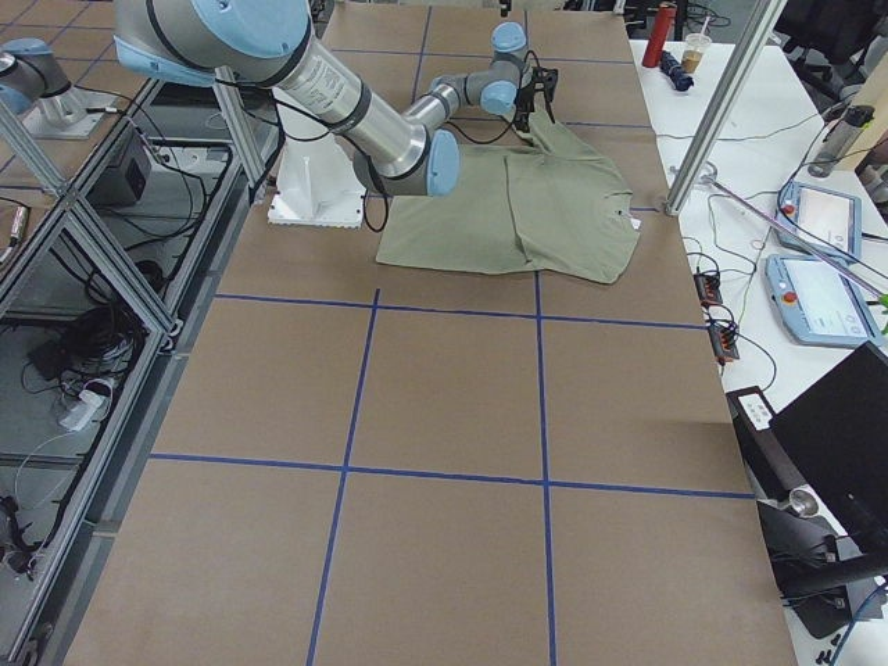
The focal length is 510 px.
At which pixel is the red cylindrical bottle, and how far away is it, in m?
(661, 31), 1.958 m
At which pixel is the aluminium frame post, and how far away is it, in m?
(761, 24), 1.023 m
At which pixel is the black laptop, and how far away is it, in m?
(826, 448), 0.896 m
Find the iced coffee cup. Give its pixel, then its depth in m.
(693, 50), 2.036 m
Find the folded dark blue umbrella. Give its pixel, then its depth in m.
(670, 65), 2.031 m
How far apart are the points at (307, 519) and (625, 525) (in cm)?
59.6
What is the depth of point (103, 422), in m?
1.851
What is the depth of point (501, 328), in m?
1.218
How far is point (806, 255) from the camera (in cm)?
145.8
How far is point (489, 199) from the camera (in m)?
1.474
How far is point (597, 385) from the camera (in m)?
1.131
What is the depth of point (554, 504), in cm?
98.0
